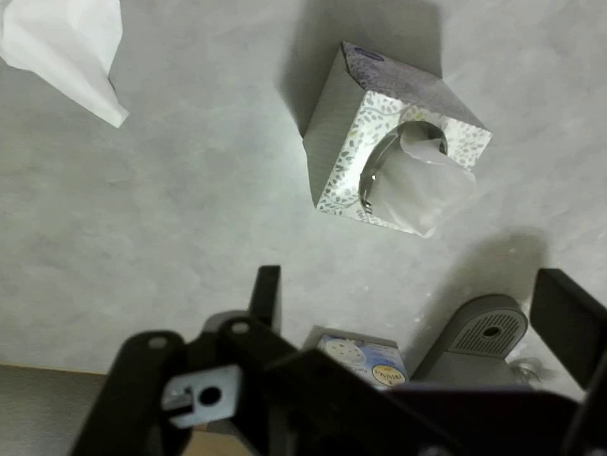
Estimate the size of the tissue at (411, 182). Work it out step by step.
Real span ≈ 7.8 cm
Edges: (379, 142), (440, 218)
Span in the image = √((440 − 379)² + (218 − 142)²) = 97 px
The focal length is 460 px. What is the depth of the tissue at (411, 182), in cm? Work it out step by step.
Depth = focal length × real span / span in the image = 460 × 7.8 / 97 = 37.0 cm
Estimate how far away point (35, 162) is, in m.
0.496
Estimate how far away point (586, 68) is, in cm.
48.2
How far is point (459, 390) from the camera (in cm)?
9.7
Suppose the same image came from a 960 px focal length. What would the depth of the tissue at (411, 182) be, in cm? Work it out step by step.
Depth = focal length × real span / span in the image = 960 × 7.8 / 97 = 77.2 cm
